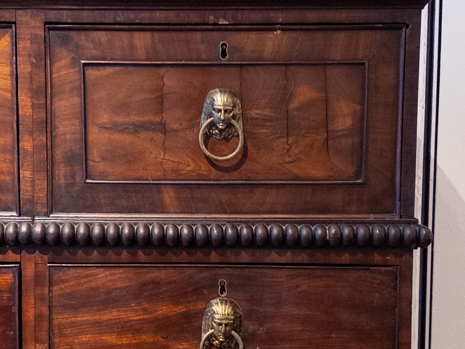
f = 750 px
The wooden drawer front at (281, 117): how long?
44 cm
